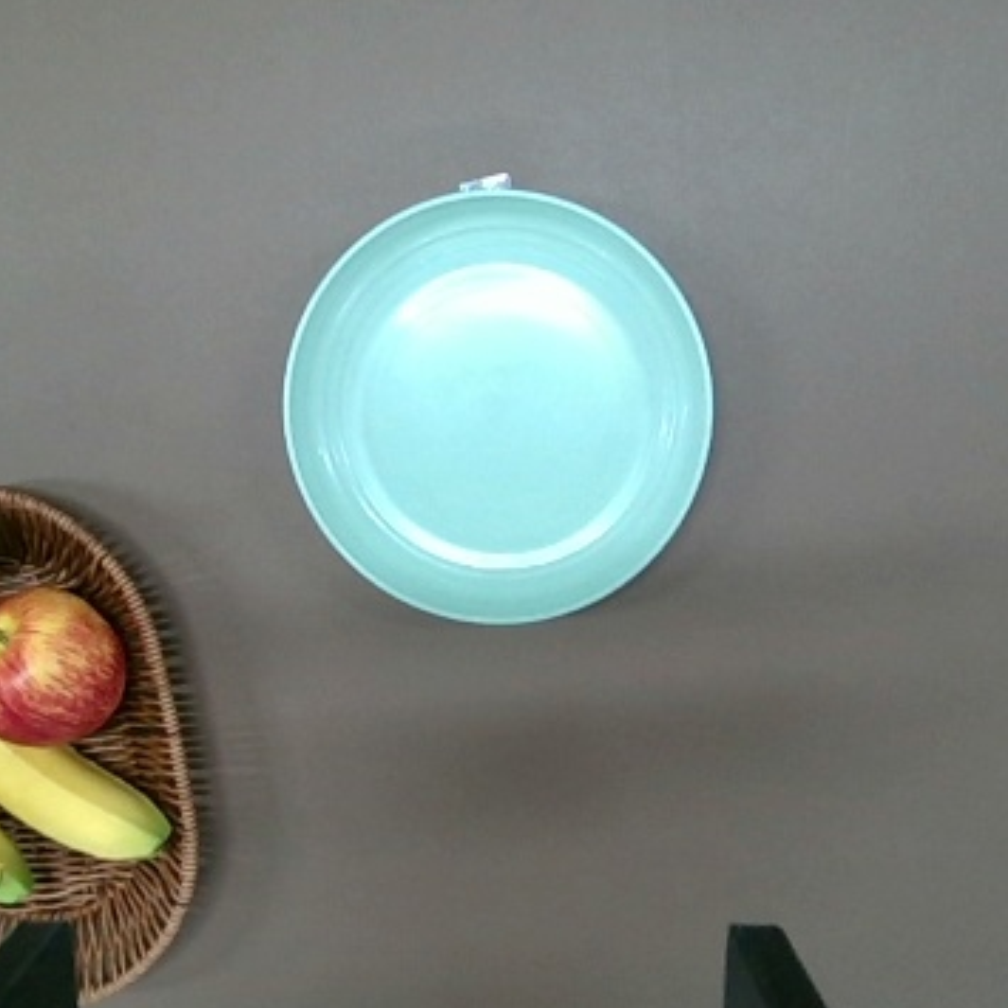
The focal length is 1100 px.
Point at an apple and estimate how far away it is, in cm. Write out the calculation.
Location: (41, 663)
Opposite edges: (5, 740), (77, 598)
Size in the image = sqrt((77 - 5)^2 + (740 - 598)^2) = 159 px
Actual size: about 7.3 cm
Depth = focal length * actual size / size in the image = 1100 * 7.3 / 159 = 50.5 cm
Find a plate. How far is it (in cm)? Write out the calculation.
Location: (501, 376)
Opposite edges: (498, 191), (498, 623)
Size in the image = 623 - 191 = 432 px
Actual size: about 19.8 cm
Depth = focal length * actual size / size in the image = 1100 * 19.8 / 432 = 50.4 cm
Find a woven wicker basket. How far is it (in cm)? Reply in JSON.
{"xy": [129, 904], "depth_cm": 57.1}
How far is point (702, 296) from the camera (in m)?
0.510
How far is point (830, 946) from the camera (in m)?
0.550
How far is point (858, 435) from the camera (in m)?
0.511
